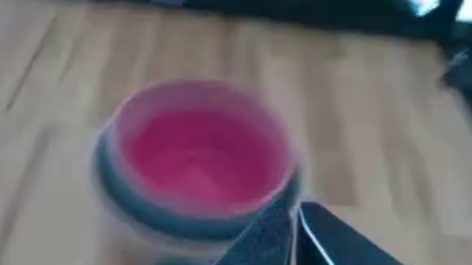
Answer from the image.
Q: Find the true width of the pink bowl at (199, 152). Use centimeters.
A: Best guess: 15.1 cm.
